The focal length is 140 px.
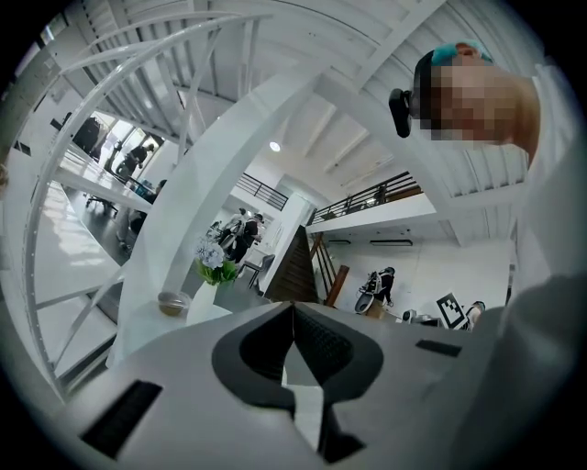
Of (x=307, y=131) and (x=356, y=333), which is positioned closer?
(x=356, y=333)

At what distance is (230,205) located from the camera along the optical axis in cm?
565.7

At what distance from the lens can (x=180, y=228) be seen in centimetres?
47.5

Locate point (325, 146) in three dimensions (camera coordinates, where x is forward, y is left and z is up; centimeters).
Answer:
(500.0, -129.8, 362.1)

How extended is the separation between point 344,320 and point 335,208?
5.378 meters

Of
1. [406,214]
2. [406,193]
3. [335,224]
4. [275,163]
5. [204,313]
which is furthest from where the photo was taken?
[275,163]

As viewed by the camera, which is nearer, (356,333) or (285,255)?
(356,333)

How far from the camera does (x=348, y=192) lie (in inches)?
229.90

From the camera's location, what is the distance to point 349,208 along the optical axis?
13.680 ft

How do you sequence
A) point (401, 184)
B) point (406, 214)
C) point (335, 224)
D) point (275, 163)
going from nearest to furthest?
1. point (406, 214)
2. point (401, 184)
3. point (335, 224)
4. point (275, 163)

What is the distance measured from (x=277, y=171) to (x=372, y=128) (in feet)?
17.409

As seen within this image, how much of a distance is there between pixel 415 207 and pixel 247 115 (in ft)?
8.769

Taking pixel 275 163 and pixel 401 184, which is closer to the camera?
pixel 401 184

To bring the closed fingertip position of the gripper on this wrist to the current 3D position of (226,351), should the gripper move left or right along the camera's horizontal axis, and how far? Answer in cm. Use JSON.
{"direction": "left", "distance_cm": 3.7}

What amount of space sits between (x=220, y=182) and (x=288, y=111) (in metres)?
0.726

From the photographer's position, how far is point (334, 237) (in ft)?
16.551

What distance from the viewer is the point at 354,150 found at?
4437mm

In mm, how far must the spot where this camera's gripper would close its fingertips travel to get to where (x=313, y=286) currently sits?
3610

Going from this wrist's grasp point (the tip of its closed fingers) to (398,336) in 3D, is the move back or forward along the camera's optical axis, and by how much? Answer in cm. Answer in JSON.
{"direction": "back", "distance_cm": 5.9}

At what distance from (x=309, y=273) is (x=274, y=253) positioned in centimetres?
146.3

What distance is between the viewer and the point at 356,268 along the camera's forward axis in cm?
388.7

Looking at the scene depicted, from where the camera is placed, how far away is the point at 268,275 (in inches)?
99.81

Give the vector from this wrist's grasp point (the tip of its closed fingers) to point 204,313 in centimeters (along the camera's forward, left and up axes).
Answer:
(30.2, 32.5, -22.8)

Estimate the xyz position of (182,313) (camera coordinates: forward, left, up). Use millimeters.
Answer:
(432, 453, -319)

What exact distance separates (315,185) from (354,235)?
119.99 inches

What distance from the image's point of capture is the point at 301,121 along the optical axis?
4301 millimetres

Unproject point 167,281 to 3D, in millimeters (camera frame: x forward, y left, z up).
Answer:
(463, 544, -199)
